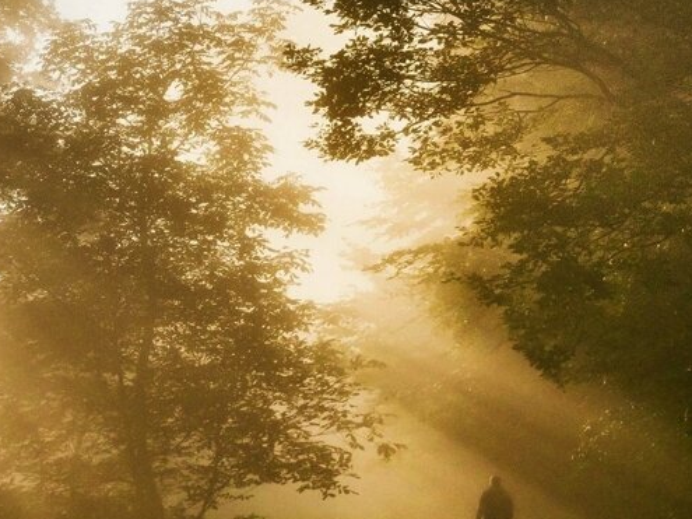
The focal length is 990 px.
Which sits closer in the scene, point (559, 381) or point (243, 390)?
point (559, 381)

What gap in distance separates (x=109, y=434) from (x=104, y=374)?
61.4 inches

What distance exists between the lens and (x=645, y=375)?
1907cm

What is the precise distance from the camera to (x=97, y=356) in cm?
2417

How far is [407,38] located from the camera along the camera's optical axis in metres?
18.5

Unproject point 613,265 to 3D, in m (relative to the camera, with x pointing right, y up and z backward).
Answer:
(4.68, -0.10, -17.80)

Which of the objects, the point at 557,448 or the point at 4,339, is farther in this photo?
the point at 557,448

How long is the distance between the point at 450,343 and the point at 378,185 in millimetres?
12136

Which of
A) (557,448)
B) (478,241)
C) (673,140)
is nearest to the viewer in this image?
(673,140)

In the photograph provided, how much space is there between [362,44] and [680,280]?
7320 millimetres

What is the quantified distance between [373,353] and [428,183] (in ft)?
27.1

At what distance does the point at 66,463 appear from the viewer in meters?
24.7

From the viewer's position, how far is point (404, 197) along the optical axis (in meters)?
40.0

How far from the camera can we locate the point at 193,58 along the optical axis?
81.6ft

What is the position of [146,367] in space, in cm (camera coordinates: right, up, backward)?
(-497, -267, -2423)

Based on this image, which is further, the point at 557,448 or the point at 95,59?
the point at 557,448

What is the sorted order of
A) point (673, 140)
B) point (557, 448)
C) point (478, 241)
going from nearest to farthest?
point (673, 140), point (478, 241), point (557, 448)

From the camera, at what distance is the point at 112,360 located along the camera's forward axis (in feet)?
79.3

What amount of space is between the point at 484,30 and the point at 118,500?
48.5ft

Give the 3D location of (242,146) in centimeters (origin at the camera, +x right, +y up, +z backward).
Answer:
(-264, 286, -2496)

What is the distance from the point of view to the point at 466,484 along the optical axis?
126 feet

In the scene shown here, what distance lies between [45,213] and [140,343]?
409 cm

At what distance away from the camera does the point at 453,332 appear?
27.1 meters
